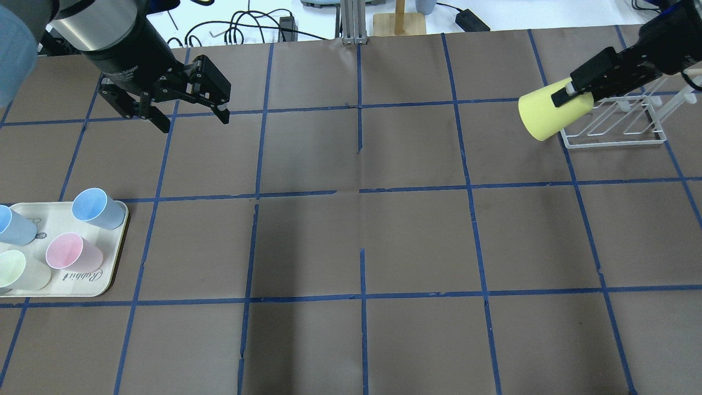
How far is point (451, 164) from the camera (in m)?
0.901
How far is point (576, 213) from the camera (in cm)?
83.4
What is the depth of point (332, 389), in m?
0.716
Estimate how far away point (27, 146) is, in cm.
98.8
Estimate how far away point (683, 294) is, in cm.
75.3
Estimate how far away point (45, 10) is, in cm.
29.0
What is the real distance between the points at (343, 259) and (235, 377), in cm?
30.8
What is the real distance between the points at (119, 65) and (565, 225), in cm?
84.4
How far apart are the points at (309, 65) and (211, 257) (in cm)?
56.8
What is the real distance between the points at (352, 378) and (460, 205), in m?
0.425
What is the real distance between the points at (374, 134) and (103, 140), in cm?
69.8
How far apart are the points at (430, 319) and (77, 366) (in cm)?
71.1
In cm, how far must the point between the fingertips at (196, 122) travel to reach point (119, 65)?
15.4
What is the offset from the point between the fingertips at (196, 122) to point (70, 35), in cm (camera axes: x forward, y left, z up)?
-18.6, 4.3, 4.5
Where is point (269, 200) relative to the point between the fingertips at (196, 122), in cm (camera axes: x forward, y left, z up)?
34.6, -2.8, -11.5
